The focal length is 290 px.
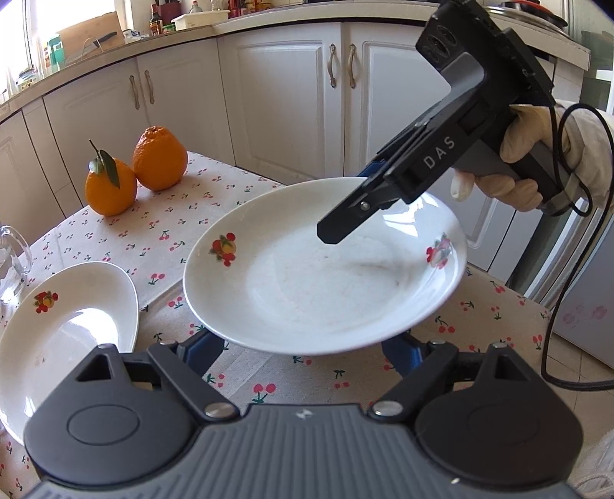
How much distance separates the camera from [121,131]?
2.759ft

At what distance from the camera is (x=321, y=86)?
0.796 meters

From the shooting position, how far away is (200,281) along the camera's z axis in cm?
15.8

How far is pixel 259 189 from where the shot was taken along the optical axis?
35.0cm

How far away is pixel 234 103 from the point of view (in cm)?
110.7

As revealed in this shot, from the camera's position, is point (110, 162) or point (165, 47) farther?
point (165, 47)

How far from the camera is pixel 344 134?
0.870 m

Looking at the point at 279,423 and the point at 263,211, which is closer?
the point at 279,423

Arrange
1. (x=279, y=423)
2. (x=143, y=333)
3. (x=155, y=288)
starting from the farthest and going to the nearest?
(x=155, y=288)
(x=143, y=333)
(x=279, y=423)

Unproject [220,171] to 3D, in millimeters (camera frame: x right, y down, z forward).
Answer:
(-121, -127, 394)

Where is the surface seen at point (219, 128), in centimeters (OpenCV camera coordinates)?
(-39.1, -60.4, 118.9)

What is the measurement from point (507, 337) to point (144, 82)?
48.23 inches

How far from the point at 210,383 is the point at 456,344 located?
17.6 cm

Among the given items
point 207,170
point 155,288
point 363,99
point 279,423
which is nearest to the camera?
point 279,423

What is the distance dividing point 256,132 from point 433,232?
3.740 feet

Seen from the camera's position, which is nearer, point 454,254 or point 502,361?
point 502,361

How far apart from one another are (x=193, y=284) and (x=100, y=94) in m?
1.040

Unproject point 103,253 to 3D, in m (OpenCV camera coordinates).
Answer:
(-0.235, -0.006, 0.277)

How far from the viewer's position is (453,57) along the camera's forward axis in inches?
5.53

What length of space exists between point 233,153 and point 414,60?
0.993 metres

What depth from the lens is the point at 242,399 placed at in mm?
164

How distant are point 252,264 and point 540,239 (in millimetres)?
833

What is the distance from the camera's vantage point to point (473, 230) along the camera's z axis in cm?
75.9
